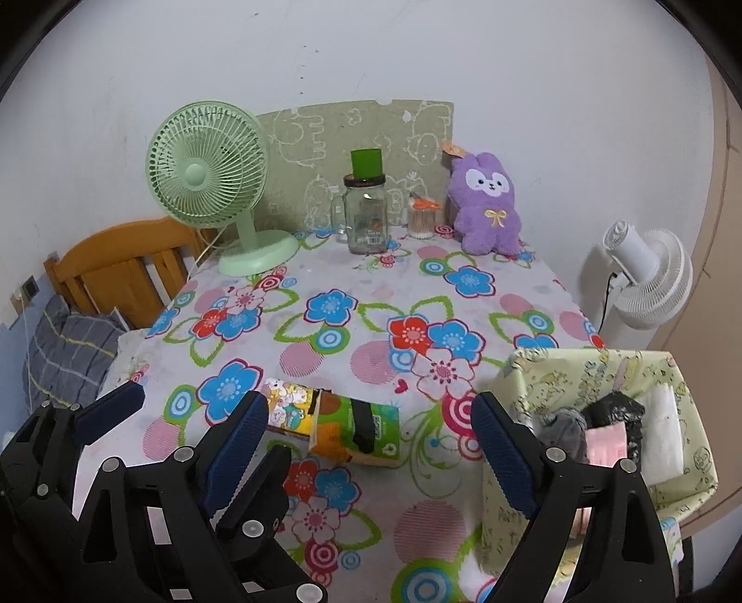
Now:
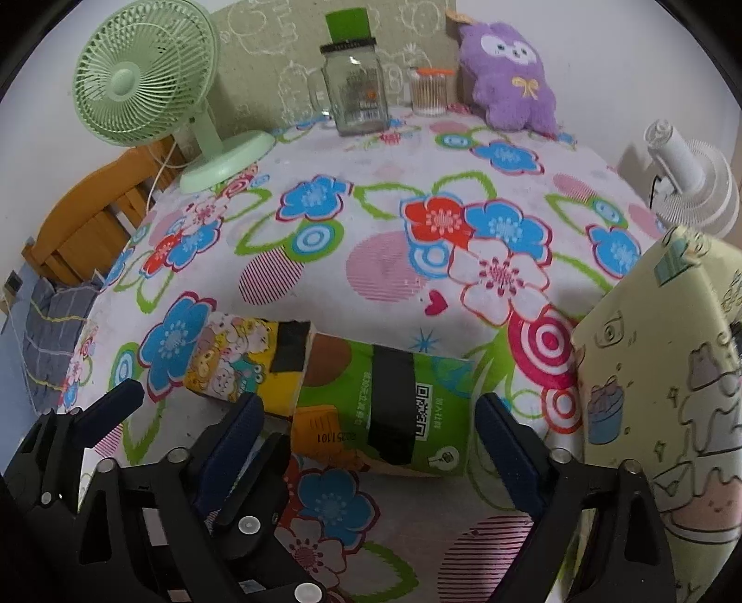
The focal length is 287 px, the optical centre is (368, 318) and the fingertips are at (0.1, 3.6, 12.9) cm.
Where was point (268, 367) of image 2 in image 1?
[307, 411]
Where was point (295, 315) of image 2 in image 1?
[321, 385]
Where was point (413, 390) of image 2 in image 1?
[371, 418]
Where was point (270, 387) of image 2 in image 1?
[307, 421]
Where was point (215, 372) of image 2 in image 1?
[273, 411]
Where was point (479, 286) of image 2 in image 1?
[429, 378]
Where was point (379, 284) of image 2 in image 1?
[369, 373]
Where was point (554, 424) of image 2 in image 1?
[465, 455]
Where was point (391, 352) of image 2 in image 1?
[359, 401]
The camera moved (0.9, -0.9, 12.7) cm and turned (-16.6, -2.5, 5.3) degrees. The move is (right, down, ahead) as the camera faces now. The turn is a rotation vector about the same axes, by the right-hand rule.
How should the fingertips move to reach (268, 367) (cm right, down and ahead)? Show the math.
Match in image 1: (307, 411)
Lens distortion: small
Without the rotation = (307, 411) rotated by (16.6, 2.5, -5.3) degrees = (327, 329)
Parallax in x = 327 - 268 = 59 px
Pixels from centre = 327 - 368 = -41 px
Depth = (focal length * move right - pixels from centre * move ahead) / parallax = (287 * 0.9 - (-41) * 12.7) / 59 = (258.3 - (-520.7)) / 59 = 779 / 59 = 13.2 cm
Right of the camera ≈ -4.9 cm
Down from the camera ≈ 2.4 cm
From the fingertips = (right, down, depth) - fingertips = (-4.9, 2.4, 13.2) - (0.1, 3.6, 12.9) = (-5.0, -1.2, 0.3) cm
Between the fingers? maybe
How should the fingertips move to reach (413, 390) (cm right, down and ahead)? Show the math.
Match in image 1: (371, 418)
Lens distortion: too large to triangulate
Depth by eye ≈ 11.2 cm
Right of the camera = (x - centre x) * depth / focal length = (413 - 368) * 11.2 / 287 = 1.8 cm
Down from the camera = (y - centre y) * depth / focal length = (390 - 318) * 11.2 / 287 = 2.8 cm
From the fingertips = (right, down, depth) - fingertips = (1.8, 2.8, 11.2) - (0.1, 3.6, 12.9) = (1.7, -0.8, -1.7) cm
Between the fingers? maybe
